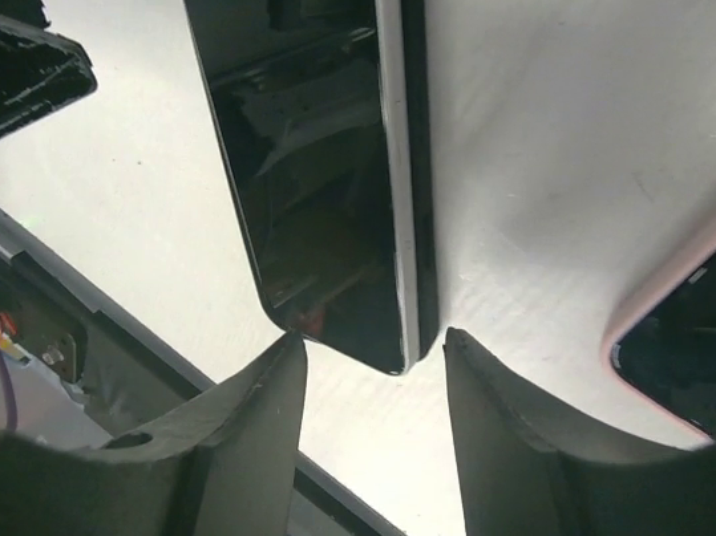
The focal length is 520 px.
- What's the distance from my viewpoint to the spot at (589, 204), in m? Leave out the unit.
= 0.140
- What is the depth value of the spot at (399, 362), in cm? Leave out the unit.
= 18.3
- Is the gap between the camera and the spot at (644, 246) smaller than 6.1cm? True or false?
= False.
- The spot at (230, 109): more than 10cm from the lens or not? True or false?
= True.
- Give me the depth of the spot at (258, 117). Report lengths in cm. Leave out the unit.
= 16.2
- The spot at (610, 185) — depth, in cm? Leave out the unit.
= 13.5
